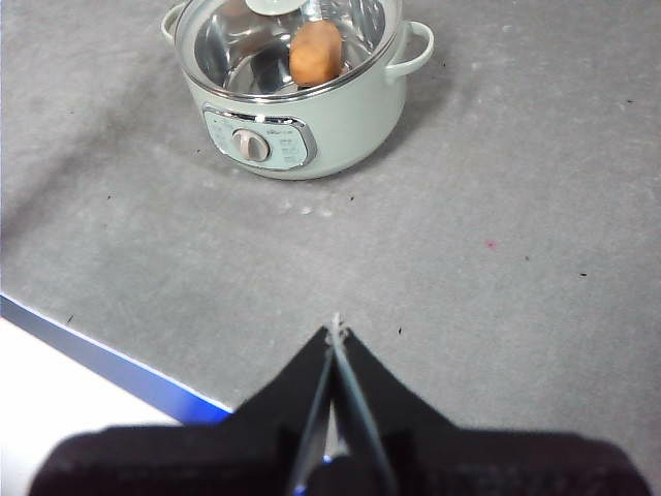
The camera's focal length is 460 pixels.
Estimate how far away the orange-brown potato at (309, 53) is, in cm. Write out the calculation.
Actual size ≈ 5.8 cm
Endpoints: (289, 53), (341, 53)
Apparent size = 341 - 289 = 52 px
Depth = focal length * actual size / apparent size = 460 * 5.8 / 52 = 51.3 cm
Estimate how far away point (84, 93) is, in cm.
67.1
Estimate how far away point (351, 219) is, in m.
0.515
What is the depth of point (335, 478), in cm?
7.7
